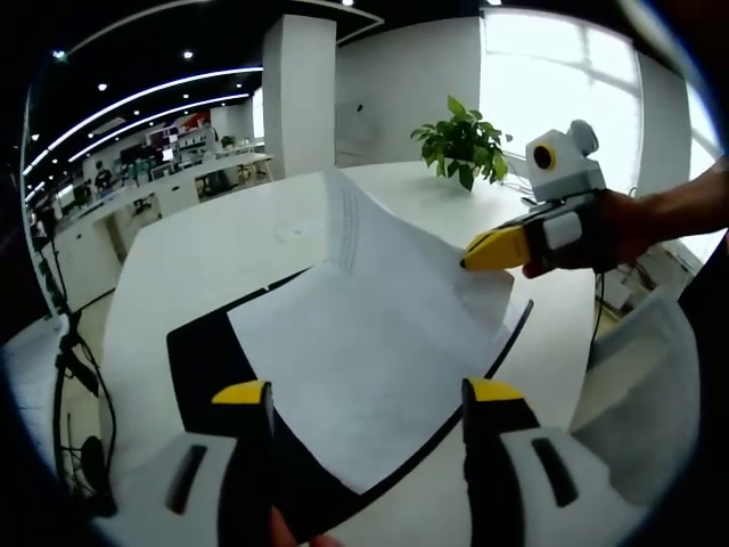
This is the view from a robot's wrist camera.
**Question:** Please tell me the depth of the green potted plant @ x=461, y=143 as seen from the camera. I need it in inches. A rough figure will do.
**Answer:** roughly 29 inches

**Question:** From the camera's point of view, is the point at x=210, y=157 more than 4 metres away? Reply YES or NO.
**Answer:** NO

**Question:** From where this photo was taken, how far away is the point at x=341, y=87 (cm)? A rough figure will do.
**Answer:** roughly 283 centimetres

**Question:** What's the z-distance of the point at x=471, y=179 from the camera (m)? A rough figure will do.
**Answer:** roughly 0.76 metres

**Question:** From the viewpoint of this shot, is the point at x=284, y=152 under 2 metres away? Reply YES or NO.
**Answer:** NO

